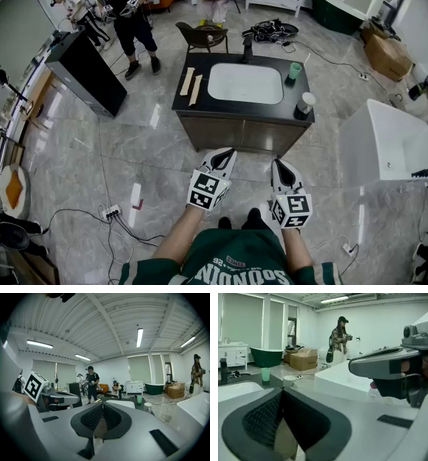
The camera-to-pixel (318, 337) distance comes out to 18.5 ft.
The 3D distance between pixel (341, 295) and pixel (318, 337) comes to 8.2 ft.
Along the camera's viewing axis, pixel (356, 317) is 14.6 ft out.
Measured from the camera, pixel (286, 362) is 12.7 ft away.
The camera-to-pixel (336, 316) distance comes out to 15.9 ft.
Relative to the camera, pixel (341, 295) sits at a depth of 12.4 ft.
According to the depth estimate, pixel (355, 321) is 14.9 ft from the camera.
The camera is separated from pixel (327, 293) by 10.8 ft.
